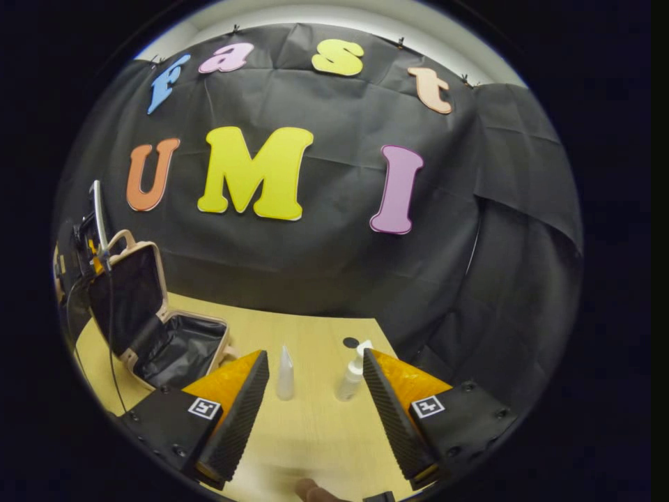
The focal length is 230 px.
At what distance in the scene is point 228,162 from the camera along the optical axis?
61.8 cm

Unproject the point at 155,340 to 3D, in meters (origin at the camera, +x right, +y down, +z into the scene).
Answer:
(-0.454, 0.250, 0.407)

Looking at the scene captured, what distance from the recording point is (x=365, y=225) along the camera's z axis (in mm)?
728

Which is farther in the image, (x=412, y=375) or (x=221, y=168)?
(x=221, y=168)

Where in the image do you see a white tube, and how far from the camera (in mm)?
[285,364], 374 mm

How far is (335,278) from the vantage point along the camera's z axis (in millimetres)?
771

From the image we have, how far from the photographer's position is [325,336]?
698 mm

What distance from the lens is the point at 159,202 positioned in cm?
62.0

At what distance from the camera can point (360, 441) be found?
1.032 feet

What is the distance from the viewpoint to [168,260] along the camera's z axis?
0.664 metres

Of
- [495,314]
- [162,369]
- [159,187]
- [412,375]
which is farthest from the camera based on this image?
[495,314]

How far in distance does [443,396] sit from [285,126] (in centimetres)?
77.7

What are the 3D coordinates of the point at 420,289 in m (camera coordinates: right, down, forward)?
(0.348, 0.166, 0.861)

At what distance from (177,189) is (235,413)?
805 millimetres

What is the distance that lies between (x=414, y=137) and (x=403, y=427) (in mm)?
860

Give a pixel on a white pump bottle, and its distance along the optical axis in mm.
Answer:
(352, 373), 404 mm

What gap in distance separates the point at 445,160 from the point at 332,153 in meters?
0.438

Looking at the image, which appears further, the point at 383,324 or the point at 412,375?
the point at 383,324

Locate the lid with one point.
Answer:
(132, 293)

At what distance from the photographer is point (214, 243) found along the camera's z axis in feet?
2.220
